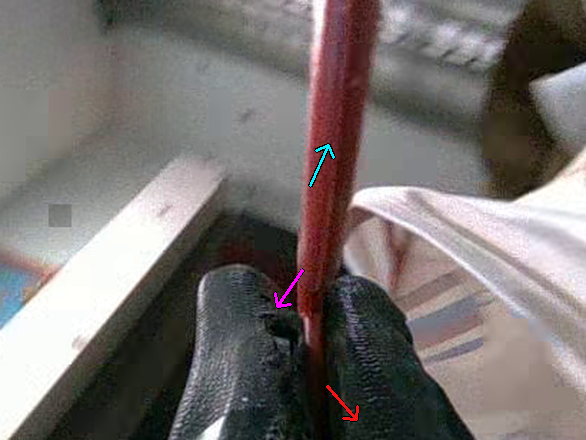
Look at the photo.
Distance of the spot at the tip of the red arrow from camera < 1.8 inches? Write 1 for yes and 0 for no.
0
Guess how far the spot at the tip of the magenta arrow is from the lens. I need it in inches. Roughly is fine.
3 inches
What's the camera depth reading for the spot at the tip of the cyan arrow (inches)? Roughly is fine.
3 inches
